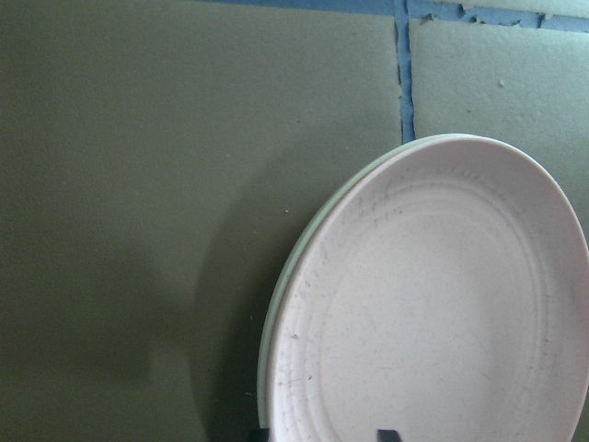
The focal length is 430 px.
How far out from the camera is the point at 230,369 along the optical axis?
20.0 cm

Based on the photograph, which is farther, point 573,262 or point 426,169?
point 573,262

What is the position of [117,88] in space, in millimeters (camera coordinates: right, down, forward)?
(-70, -53, 169)

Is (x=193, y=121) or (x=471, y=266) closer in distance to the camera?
(x=193, y=121)

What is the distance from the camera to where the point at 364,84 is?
0.22 meters

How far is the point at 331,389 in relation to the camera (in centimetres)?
21.4

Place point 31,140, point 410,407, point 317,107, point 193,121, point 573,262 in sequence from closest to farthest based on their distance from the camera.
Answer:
point 31,140, point 193,121, point 317,107, point 410,407, point 573,262

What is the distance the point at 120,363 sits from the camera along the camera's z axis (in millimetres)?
178

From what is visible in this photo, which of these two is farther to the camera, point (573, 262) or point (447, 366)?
point (573, 262)

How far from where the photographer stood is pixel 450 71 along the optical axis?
24.7 cm

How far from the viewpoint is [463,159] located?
221 millimetres

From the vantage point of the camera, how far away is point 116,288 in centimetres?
17.5

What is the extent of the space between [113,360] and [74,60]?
0.392 ft

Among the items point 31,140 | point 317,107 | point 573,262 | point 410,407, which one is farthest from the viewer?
point 573,262

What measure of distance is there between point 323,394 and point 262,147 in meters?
0.12

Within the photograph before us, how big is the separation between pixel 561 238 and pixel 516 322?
0.06 m

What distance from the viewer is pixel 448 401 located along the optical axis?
0.829ft

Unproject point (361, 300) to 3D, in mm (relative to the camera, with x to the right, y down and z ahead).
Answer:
(34, 39, 218)

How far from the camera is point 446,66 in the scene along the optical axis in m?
0.25

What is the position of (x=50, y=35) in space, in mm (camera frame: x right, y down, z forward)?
(-90, -69, 157)

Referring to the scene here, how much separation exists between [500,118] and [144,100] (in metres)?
0.21

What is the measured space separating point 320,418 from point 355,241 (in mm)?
89

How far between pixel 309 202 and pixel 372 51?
8.6cm
